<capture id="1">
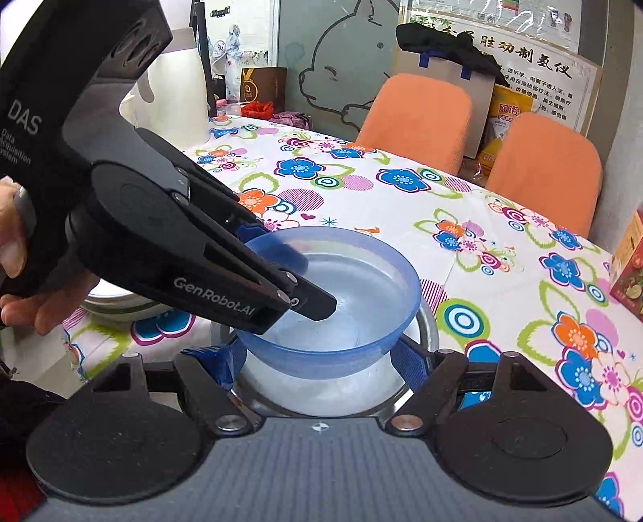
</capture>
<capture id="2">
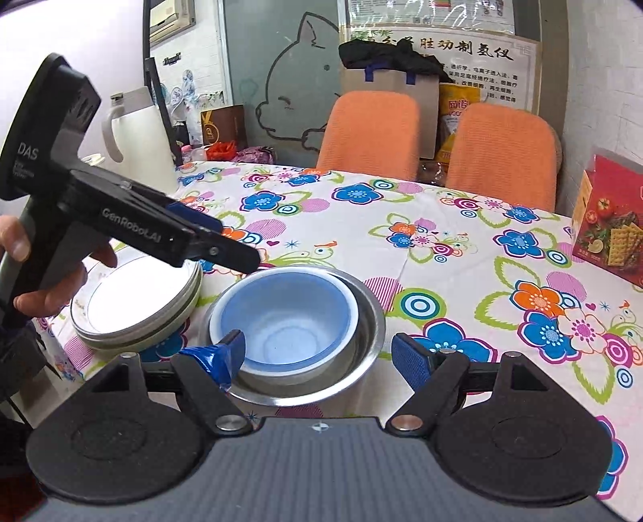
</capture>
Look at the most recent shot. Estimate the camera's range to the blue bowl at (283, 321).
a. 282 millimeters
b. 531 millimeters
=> a. 282 millimeters
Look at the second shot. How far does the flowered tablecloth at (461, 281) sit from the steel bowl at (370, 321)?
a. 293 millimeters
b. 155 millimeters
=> b. 155 millimeters
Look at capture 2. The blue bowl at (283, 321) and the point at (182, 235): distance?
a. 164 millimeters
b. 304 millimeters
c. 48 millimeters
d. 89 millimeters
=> a. 164 millimeters
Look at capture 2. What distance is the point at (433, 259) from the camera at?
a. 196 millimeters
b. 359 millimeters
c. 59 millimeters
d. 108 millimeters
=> b. 359 millimeters
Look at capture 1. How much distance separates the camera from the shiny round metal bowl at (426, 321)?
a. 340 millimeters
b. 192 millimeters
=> b. 192 millimeters
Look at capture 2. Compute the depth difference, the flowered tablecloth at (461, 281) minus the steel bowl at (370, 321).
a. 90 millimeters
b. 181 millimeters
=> a. 90 millimeters
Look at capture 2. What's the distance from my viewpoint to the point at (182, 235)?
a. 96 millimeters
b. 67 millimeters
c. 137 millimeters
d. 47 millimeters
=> c. 137 millimeters
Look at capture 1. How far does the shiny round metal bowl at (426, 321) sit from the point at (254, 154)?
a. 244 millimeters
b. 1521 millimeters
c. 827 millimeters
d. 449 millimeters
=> d. 449 millimeters
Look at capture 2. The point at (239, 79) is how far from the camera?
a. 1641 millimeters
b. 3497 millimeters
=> a. 1641 millimeters
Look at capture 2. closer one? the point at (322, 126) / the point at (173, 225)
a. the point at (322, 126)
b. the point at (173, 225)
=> b. the point at (173, 225)
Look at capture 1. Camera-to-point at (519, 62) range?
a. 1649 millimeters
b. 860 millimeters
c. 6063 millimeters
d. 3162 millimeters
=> b. 860 millimeters
